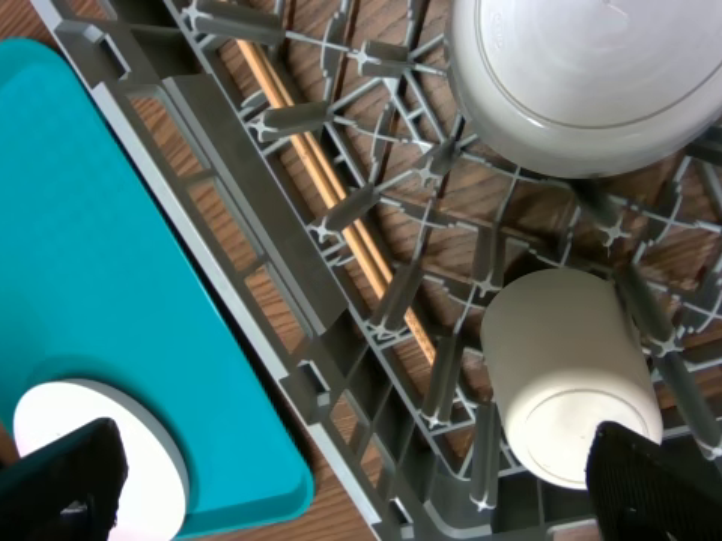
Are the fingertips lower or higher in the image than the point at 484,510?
Higher

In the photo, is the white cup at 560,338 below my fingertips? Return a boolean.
False

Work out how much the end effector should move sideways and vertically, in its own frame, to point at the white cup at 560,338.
0.082 m right, 0.035 m down

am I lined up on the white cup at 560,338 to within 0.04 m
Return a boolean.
False

